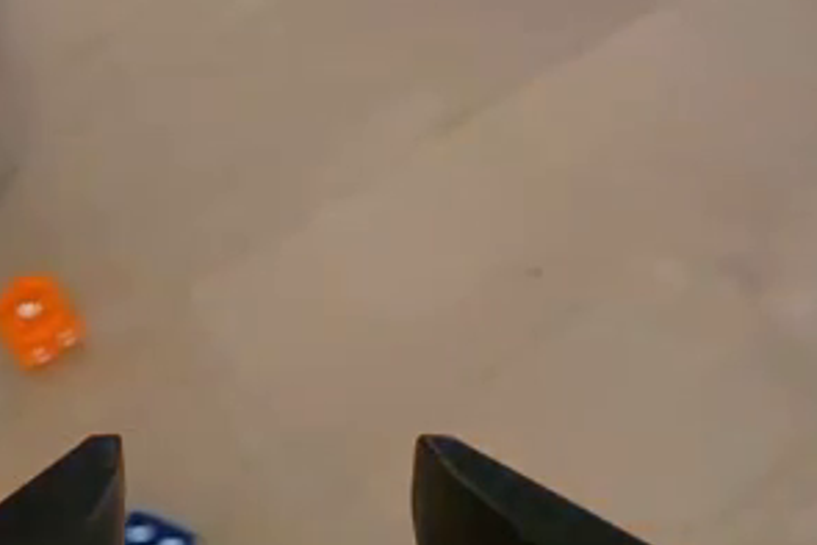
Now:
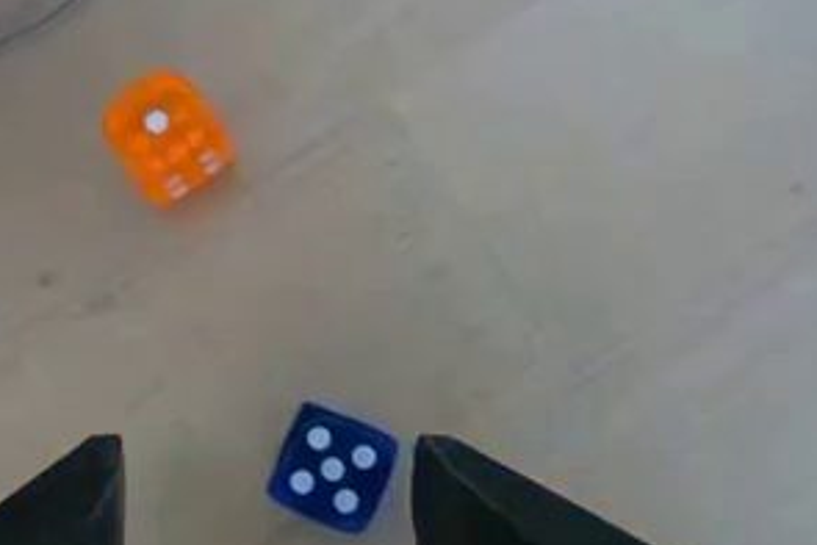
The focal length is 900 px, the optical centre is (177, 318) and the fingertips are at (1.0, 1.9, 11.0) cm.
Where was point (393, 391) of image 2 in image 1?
[193, 500]
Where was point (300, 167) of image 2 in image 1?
[132, 344]
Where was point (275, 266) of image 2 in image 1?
[112, 413]
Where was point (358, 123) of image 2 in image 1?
[172, 313]
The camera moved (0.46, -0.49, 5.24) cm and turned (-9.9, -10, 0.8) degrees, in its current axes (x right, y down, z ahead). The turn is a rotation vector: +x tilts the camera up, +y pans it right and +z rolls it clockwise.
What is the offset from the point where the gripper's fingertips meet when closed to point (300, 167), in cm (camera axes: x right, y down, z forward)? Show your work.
Match in image 1: (132, 344)
Lens distortion: small, but the parallax is too slight for a reliable depth
Depth: about 13.3 cm
Right of the camera = (x - centre x) * depth / focal length = (300 - 177) * 13.3 / 900 = 1.8 cm
Down from the camera = (y - centre y) * depth / focal length = (167 - 318) * 13.3 / 900 = -2.2 cm
From the fingertips = (right, down, depth) - fingertips = (1.8, -2.2, 13.3) - (1.0, 1.9, 11.0) = (0.8, -4.1, 2.3) cm
Would the fingertips close on that exact spot? no
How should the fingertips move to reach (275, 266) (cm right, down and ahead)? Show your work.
Match in image 1: (112, 413)
Lens distortion: small, but the parallax is too slight for a reliable depth
Depth: about 13.2 cm
Right of the camera = (x - centre x) * depth / focal length = (275 - 177) * 13.2 / 900 = 1.4 cm
Down from the camera = (y - centre y) * depth / focal length = (266 - 318) * 13.2 / 900 = -0.8 cm
From the fingertips = (right, down, depth) - fingertips = (1.4, -0.8, 13.2) - (1.0, 1.9, 11.0) = (0.4, -2.7, 2.2) cm
Would the fingertips close on that exact spot? no
